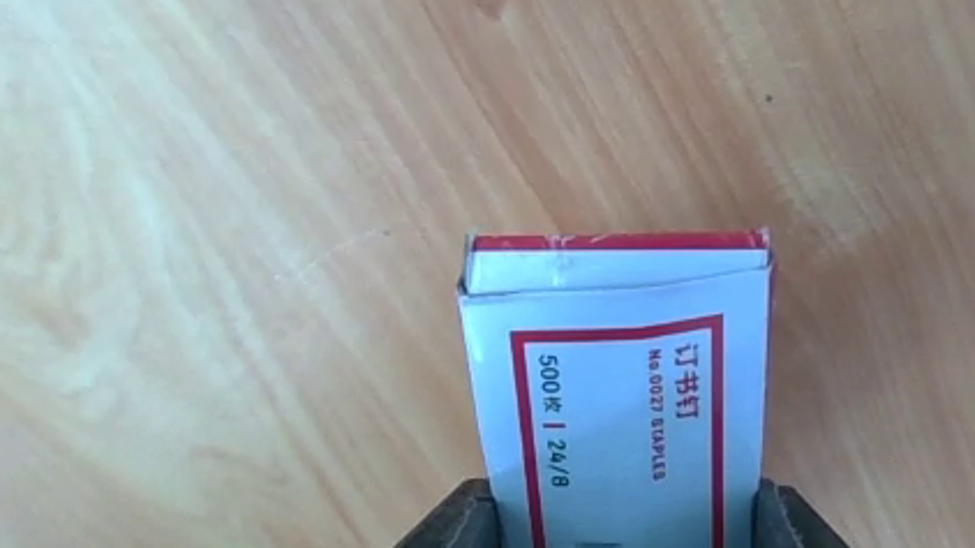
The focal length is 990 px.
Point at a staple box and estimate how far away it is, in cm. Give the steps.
Location: (613, 384)
Opposite edges: (488, 471), (758, 471)
Span in the image = 758 - 488 = 270 px
Real span ≈ 3.6 cm
Distance = focal length * real span / span in the image = 990 * 3.6 / 270 = 13.2 cm
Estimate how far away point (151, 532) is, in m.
0.183
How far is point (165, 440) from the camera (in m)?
0.176
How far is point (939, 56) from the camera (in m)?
0.162
